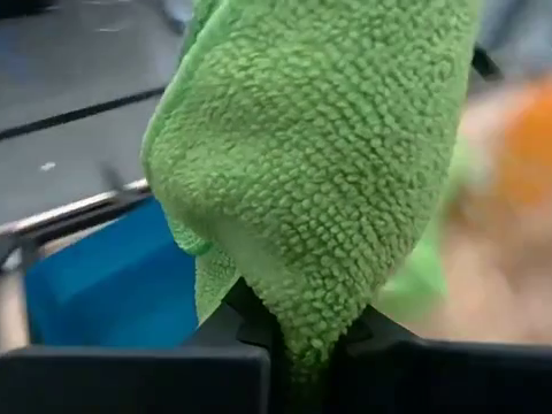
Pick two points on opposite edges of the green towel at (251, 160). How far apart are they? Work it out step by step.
True size ≈ 7.0 cm
Opposite edges: (147, 135), (436, 205)
Apparent size = sqrt((436 - 147)^2 + (205 - 135)^2) = 297 px
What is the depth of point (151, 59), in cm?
210.9
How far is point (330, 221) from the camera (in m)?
0.075
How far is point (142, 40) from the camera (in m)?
2.207
